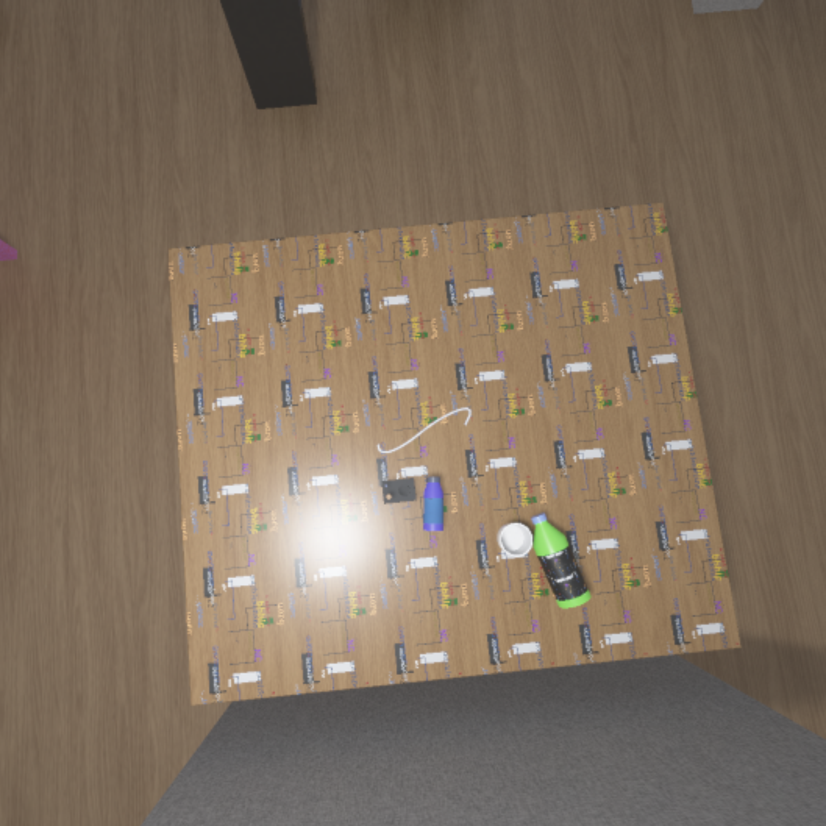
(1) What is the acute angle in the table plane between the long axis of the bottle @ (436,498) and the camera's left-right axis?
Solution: ~90 degrees
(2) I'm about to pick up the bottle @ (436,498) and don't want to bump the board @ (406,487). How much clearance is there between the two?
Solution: ~0.015 metres
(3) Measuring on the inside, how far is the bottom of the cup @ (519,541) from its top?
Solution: ~0.044 metres
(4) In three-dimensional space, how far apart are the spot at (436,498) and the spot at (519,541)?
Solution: ~0.207 metres
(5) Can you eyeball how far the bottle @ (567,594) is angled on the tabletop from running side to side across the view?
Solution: ~68 degrees
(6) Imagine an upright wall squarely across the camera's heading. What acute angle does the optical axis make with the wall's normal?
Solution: ~80 degrees
